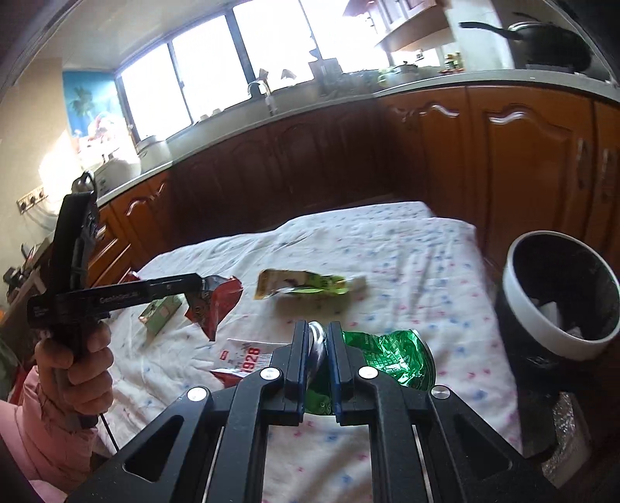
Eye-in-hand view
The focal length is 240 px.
- Report the depth value at pixel (262, 221).
A. 1.620 metres
B. 1.066 metres
C. 2.461 metres
- A. 1.620 metres
- Give the 3D distance separating pixel (267, 389) and pixel (503, 348).
A. 0.440 metres
B. 0.222 metres
C. 0.313 metres
- B. 0.222 metres
- Out of pixel (413, 271) and pixel (328, 234), which one is the farther away?
A. pixel (413, 271)
B. pixel (328, 234)
- B. pixel (328, 234)
- Tell me the distance from the viewpoint to pixel (503, 348).
A. 0.552 metres
B. 0.302 metres
C. 0.166 metres
- C. 0.166 metres
- Which is at a greater distance from the camera, pixel (366, 168) or pixel (244, 249)?
A. pixel (366, 168)
B. pixel (244, 249)
- A. pixel (366, 168)
- Estimate how far from the lens pixel (267, 389) is.
A. 0.032 metres
B. 0.071 metres
- B. 0.071 metres
- How far is pixel (244, 249) away from pixel (366, 168)?
A. 1.263 metres
B. 0.471 metres
C. 0.771 metres
D. 0.288 metres
- A. 1.263 metres
